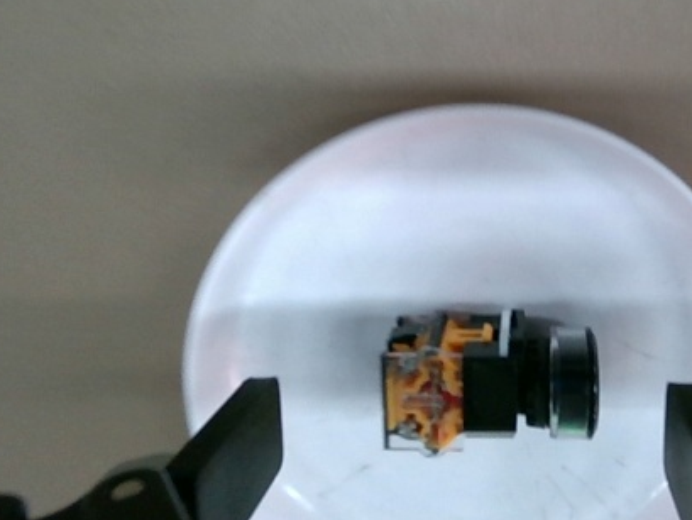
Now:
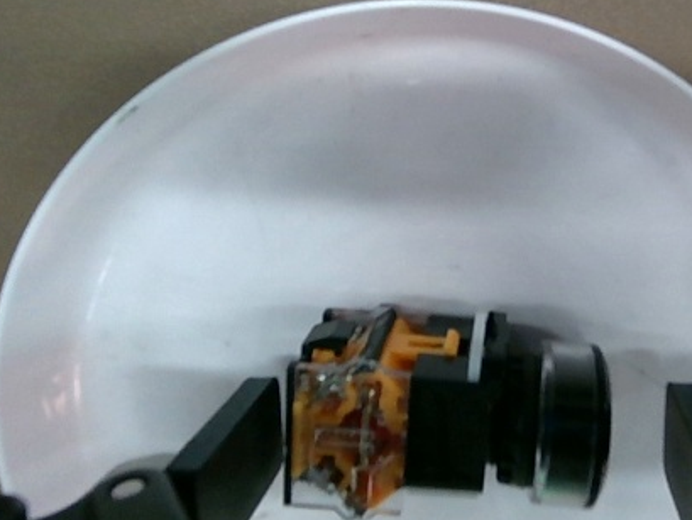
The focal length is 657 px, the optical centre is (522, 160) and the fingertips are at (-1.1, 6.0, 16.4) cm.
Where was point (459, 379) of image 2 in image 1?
[494, 356]
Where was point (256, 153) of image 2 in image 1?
[343, 213]
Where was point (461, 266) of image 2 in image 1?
[489, 278]
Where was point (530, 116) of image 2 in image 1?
[529, 173]
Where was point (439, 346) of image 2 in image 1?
[478, 335]
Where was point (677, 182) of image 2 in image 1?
[636, 206]
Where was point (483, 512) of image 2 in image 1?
[518, 446]
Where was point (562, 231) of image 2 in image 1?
[558, 248]
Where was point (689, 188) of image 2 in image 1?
[644, 210]
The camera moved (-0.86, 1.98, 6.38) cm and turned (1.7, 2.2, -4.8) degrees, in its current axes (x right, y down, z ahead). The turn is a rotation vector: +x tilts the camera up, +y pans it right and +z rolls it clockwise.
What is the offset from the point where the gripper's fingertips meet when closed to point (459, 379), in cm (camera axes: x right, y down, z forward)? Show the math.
Match in image 1: (494, 356)
Lens distortion: small
Corrected for the turn = (494, 356) rotated by (-1.7, -2.2, 4.8) degrees = (451, 374)
Disparity in x = 451 - 459 = -8 px, too small to triangulate
Depth ~ 13.6 cm
Right of the camera = (x - centre x) * depth / focal length = (459 - 522) * 13.6 / 657 = -1.3 cm
Down from the camera = (y - centre y) * depth / focal length = (379 - 160) * 13.6 / 657 = 4.5 cm
From the fingertips = (right, down, depth) - fingertips = (-1.3, 4.5, 13.6) - (-1.1, 6.0, 16.4) = (-0.2, -1.5, -2.8) cm
Is that point where the fingertips would close? maybe
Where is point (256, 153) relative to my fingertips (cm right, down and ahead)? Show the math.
Match in image 1: (343, 213)
Lens distortion: small
Corrected for the turn = (343, 213) rotated by (-1.7, -2.2, 4.8) degrees = (310, 217)
Disparity in y = 217 - 153 = 64 px
Pixels from centre = 217 - 160 = 57 px
Depth = (focal length * move down - pixels from centre * move ahead) / disparity = (657 * 1.98 - 57 * 6.38) / 64 = (1300.86 - 363.66) / 64 = 937.2 / 64 = 14.6 cm
Right of the camera = (x - centre x) * depth / focal length = (256 - 522) * 14.6 / 657 = -5.9 cm
Down from the camera = (y - centre y) * depth / focal length = (153 - 160) * 14.6 / 657 = -0.2 cm
From the fingertips = (right, down, depth) - fingertips = (-5.9, -0.2, 14.6) - (-1.1, 6.0, 16.4) = (-4.8, -6.2, -1.8) cm
Is that point where the fingertips would close? no
